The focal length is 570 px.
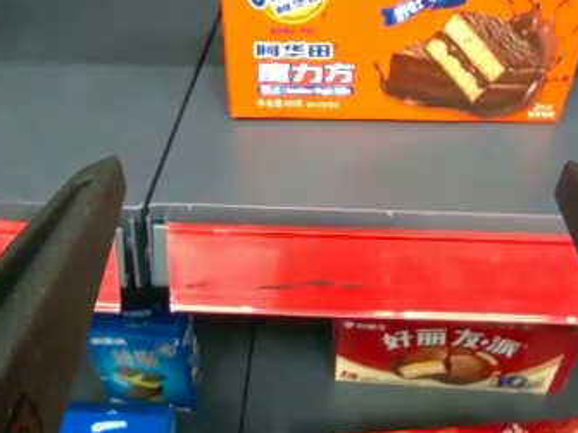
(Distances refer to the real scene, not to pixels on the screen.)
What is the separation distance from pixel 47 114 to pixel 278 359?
0.423m

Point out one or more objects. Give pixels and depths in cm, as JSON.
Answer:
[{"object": "orange box", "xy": [411, 4], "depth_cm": 26.0}]

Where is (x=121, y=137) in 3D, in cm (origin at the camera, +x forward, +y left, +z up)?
(29.3, 8.6, 4.1)

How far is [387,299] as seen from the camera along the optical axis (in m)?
0.254

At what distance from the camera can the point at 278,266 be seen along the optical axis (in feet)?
0.828

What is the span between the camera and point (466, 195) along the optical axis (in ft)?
0.853

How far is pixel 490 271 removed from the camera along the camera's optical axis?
246mm

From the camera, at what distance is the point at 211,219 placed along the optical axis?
0.835ft

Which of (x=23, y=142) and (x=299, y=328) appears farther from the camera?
(x=299, y=328)

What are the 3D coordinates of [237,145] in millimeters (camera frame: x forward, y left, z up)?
(287, 26, 36)

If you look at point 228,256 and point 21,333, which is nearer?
point 21,333

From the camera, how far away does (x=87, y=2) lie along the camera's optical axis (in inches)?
16.63

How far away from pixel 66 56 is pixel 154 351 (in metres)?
0.291

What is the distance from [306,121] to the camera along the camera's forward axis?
0.990ft

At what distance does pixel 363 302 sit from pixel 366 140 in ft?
0.282

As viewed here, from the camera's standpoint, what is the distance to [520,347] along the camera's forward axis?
58.0cm

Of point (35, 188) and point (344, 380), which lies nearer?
point (35, 188)

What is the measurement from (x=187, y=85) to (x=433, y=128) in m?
0.145
